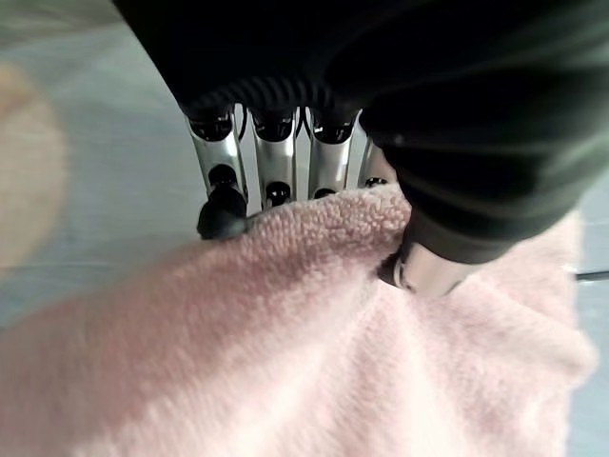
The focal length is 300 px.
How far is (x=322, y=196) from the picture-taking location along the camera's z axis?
0.152 m

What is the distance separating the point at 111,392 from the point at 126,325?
0.094 feet

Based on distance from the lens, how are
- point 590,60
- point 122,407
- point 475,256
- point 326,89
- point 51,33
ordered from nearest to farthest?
point 590,60 < point 326,89 < point 475,256 < point 122,407 < point 51,33

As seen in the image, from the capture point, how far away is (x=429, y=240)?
96mm

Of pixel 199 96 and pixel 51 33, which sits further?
pixel 51 33

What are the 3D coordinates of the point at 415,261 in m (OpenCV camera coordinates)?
(0.039, 0.006, 0.112)

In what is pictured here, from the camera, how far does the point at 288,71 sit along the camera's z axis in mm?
71

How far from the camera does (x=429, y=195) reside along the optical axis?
7.4 cm

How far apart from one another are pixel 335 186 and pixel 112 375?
5.26 inches

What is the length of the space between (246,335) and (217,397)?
0.099 feet

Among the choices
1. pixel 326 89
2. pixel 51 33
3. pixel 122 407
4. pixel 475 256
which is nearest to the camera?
pixel 326 89

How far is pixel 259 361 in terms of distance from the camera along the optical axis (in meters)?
0.142

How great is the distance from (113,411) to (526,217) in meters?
0.166

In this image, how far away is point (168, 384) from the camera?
0.431 ft

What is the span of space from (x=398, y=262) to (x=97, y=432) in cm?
14.6

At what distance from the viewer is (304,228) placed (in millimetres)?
138

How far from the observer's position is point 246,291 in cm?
13.9

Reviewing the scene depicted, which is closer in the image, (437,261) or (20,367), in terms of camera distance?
(437,261)

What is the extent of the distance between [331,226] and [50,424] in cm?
15.0

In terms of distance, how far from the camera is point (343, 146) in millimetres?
126

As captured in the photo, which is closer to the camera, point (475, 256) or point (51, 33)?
point (475, 256)

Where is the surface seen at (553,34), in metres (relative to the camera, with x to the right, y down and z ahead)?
(0.038, -0.033, 0.046)

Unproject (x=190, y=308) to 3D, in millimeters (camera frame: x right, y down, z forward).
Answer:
(-54, 28, 136)
